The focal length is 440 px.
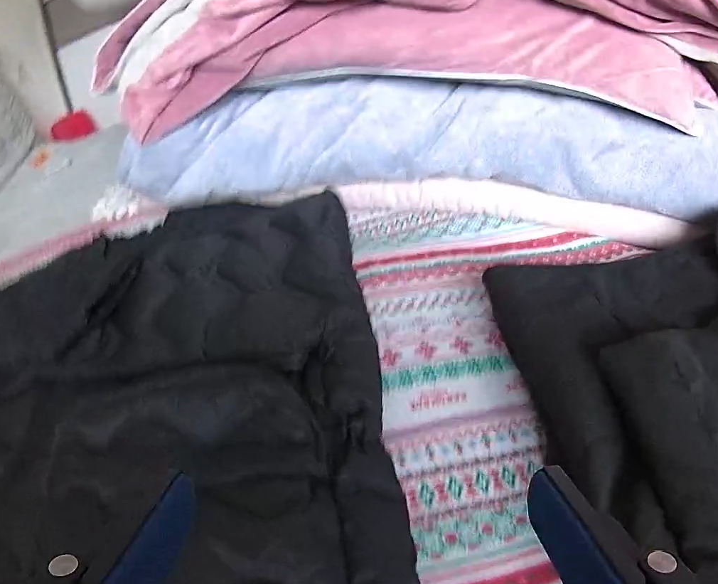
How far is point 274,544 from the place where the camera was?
0.652ft

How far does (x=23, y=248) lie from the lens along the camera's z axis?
641 millimetres

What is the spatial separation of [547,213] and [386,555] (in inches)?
14.43

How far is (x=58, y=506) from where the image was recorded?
0.222 metres

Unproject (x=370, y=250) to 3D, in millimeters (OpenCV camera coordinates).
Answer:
(12, -41, 437)

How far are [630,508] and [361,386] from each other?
7.01 inches

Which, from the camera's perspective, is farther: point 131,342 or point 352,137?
point 352,137

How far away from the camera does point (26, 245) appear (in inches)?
25.55

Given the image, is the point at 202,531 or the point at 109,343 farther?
the point at 109,343

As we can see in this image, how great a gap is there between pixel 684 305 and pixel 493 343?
167mm

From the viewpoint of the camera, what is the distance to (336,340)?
30.3 centimetres

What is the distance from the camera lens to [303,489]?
226 mm

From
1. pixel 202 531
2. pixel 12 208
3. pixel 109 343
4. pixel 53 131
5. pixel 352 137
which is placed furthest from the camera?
pixel 53 131

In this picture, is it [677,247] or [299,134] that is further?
[299,134]

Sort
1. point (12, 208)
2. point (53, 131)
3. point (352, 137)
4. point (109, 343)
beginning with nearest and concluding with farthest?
point (109, 343)
point (352, 137)
point (12, 208)
point (53, 131)

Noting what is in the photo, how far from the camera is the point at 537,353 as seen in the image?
0.257m

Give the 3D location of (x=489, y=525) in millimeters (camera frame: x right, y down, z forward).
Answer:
(76, 132, 218)

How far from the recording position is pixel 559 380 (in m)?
0.231

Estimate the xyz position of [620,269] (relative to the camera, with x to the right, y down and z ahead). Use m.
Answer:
(0.224, -0.026, 0.330)

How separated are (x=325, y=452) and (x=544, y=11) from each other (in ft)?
1.399

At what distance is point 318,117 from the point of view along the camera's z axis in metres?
0.453

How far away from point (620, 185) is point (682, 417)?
0.286m

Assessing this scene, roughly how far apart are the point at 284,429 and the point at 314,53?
14.28 inches
